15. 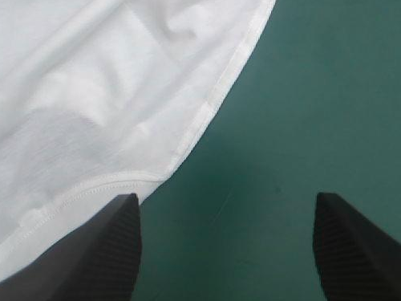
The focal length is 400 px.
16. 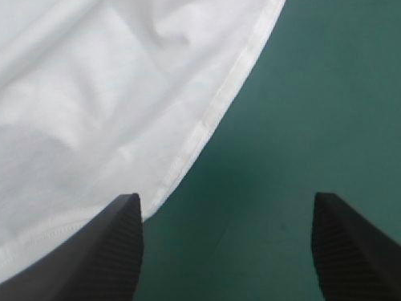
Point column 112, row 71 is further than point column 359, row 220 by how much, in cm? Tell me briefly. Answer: By about 13.2 cm.
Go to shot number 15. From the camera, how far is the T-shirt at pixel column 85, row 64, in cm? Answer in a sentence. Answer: It's about 27.6 cm away.
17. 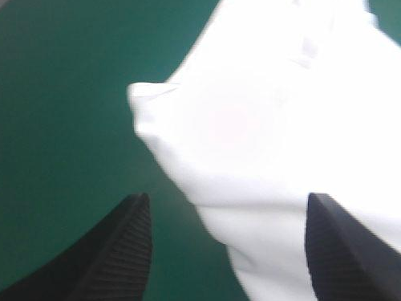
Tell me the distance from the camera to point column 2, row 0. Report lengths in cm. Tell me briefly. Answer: Somewhere near 50.0 cm.
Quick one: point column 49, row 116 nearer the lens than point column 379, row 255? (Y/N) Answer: N
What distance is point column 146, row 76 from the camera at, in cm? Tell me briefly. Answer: Roughly 34.3 cm.
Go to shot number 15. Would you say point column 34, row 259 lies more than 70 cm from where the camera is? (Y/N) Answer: N
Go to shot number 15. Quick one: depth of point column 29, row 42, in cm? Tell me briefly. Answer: About 27.7 cm from the camera.
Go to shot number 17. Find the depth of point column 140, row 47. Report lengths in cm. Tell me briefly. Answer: Depth: 35.8 cm.
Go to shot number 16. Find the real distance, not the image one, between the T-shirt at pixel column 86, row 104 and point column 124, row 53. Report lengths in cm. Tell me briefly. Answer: Around 3.7 cm, point to point.
